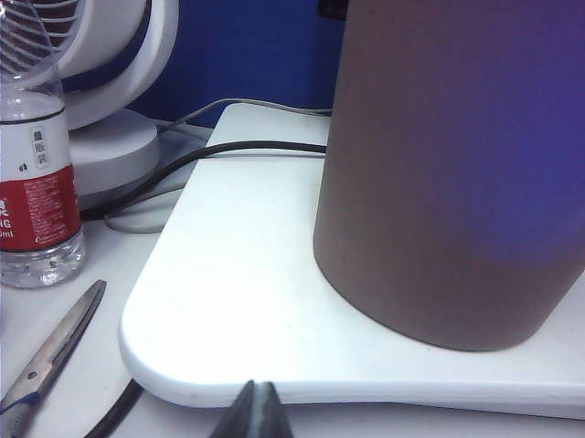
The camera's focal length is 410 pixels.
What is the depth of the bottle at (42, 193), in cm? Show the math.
Real size ≈ 18.0 cm
Edge pixels: (42, 26), (42, 286)
Size in the image = 286 - 26 = 260 px
Depth = focal length · real size / size in the image = 410 · 18.0 / 260 = 28.4 cm
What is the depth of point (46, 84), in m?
0.265
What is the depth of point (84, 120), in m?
0.388
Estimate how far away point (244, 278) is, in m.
0.265
